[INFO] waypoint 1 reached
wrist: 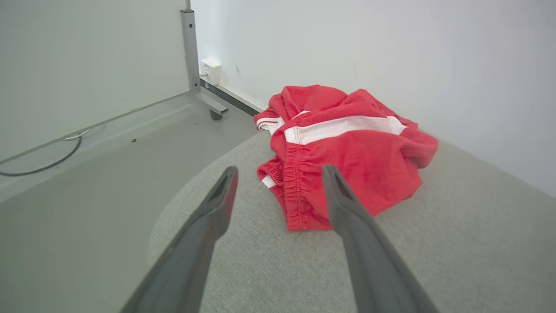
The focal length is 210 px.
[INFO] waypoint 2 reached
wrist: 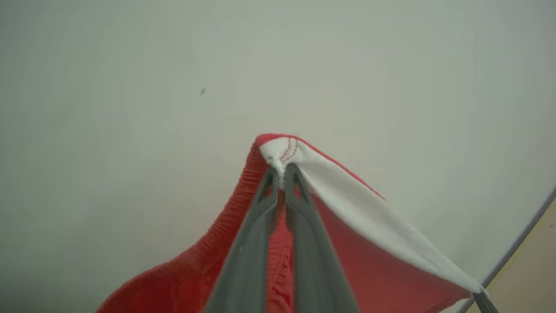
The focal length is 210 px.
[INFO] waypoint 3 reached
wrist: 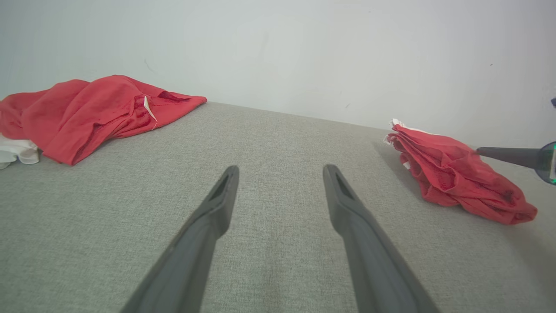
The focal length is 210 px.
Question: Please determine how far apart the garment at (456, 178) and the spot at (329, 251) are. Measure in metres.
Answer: The straight-line distance between the garment at (456, 178) and the spot at (329, 251) is 0.189 m.

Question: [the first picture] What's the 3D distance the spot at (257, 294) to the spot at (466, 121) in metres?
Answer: The Euclidean distance from the spot at (257, 294) to the spot at (466, 121) measures 0.641 m.

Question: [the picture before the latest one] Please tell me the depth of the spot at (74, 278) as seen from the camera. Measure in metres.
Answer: Along the camera's viewing axis, the spot at (74, 278) is 0.254 m out.

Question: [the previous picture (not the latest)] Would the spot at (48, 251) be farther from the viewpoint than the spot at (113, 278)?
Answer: Nope.

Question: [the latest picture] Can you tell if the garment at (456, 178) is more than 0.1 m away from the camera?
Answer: Yep.

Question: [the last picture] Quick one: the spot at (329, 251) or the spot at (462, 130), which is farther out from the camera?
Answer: Of the spot at (462, 130) and the spot at (329, 251), the more distant from the viewpoint is the spot at (462, 130).

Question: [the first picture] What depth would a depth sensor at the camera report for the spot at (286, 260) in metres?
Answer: Looking through the camera, the spot at (286, 260) is about 0.212 m away.

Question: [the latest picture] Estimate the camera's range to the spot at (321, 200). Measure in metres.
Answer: The photo places the spot at (321, 200) at a depth of 0.244 m.

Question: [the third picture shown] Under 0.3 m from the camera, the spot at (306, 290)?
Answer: Yep.

